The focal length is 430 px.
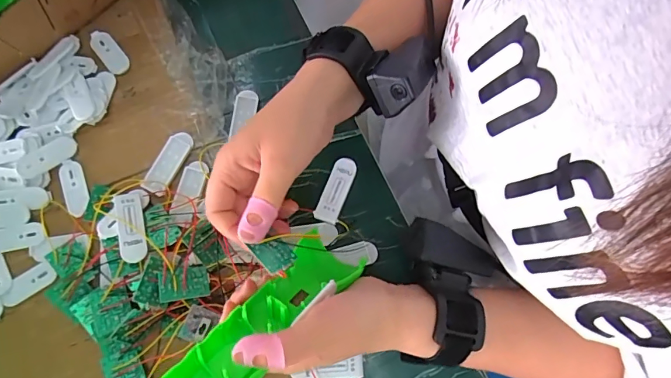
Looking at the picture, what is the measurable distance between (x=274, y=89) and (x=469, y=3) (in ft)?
0.630

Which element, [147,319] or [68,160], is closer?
[147,319]

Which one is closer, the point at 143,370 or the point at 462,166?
the point at 462,166

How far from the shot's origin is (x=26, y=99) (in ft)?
1.245

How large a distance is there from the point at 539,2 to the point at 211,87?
28.3 cm

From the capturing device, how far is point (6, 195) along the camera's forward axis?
36.4 cm

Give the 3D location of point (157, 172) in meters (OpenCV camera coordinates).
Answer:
(-0.154, -0.014, 0.372)

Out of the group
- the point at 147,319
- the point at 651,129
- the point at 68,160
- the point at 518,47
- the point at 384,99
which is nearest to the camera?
the point at 651,129

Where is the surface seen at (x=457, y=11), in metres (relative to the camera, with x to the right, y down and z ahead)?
(0.083, -0.120, 0.292)

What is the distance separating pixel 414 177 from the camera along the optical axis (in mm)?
437

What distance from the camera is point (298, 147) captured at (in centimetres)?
28.1

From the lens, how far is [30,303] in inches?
14.04

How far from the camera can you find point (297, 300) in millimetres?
304

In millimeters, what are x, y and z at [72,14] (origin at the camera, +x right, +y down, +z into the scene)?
(-235, -156, 384)

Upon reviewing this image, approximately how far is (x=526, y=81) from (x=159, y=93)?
306mm

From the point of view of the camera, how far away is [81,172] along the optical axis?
1.231 feet

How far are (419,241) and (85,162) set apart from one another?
0.969ft

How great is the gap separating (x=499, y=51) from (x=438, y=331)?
0.178 meters

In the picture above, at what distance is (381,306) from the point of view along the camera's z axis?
276 mm

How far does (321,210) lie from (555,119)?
200mm

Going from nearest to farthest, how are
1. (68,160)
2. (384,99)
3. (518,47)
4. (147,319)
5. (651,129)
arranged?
(651,129) → (518,47) → (384,99) → (147,319) → (68,160)

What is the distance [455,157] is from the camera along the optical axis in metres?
0.303
